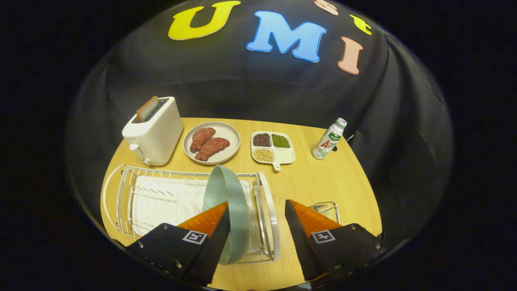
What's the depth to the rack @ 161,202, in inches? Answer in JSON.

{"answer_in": 10.3}

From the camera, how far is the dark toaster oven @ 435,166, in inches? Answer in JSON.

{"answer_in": null}

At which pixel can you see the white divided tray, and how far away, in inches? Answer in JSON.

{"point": [284, 155], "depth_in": 17.7}

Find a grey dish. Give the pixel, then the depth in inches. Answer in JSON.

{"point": [232, 139], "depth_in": 18.3}

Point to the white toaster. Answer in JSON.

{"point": [155, 131]}

